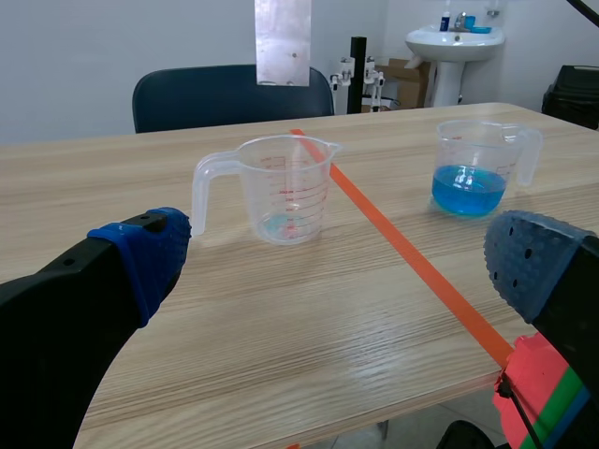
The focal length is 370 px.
Operator: Tell me how far it is between the blue chair at 230,94 and the point at 337,267. A rough figure will do. Reply in plain English.
Robot: distance from the blue chair at 230,94 to the point at 337,267 is roughly 54 centimeters
Operator: Which is closer to where the photo was taken from, the blue chair at 230,94 or the point at 153,337? Reply in plain English.
Robot: Between the point at 153,337 and the blue chair at 230,94, the nearer to the camera turns out to be the point at 153,337.
Operator: camera to the point at 300,350 distance pls
A rough figure will do. Reply in plain English.
Robot: In this image, the depth of the point at 300,350 is roughly 26 centimeters.
Operator: What's the camera depth reading for the point at 327,179? A rough figure will do. Reply in plain English.
Robot: The image puts the point at 327,179 at a depth of 35 centimeters.
Operator: Need depth of the point at 425,189 from the camera. A rough figure will do. Reply in plain English.
Robot: From the viewpoint of this photo, the point at 425,189 is 48 centimeters away.
